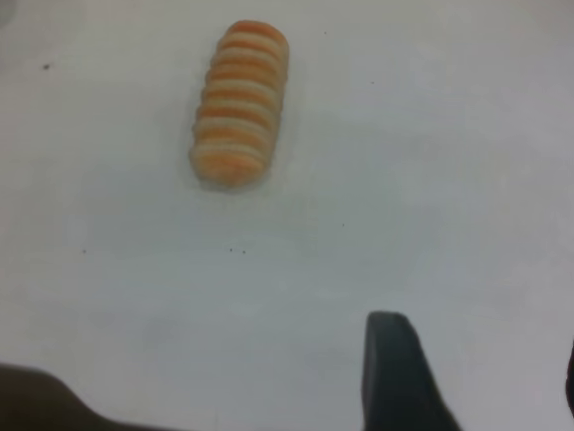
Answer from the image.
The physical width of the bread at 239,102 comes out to 6.4 cm.
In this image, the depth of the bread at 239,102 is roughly 45.7 cm.
